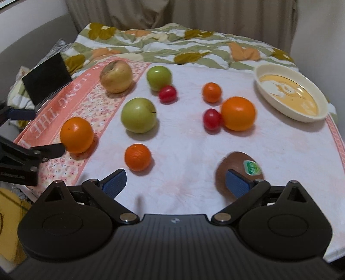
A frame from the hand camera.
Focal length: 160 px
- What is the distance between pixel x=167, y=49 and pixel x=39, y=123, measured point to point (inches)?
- ~30.7 inches
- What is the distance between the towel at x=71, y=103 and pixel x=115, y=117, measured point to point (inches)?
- ~5.8 inches
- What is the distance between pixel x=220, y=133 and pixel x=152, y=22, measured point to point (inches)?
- ~54.8 inches
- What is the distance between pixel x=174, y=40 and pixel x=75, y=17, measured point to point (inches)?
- ~46.0 inches
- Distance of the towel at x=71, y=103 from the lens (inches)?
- 12.5 inches.
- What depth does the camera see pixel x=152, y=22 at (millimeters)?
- Its depth is about 1186 millimeters.
